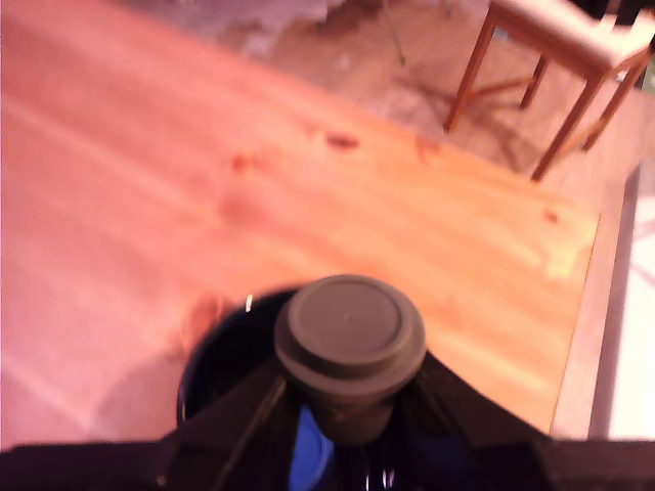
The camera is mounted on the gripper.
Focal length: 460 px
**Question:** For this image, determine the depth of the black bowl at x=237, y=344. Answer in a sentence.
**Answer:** Its depth is about 0.160m.

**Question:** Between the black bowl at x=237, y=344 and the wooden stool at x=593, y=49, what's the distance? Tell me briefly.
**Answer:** Just about 1.287m.

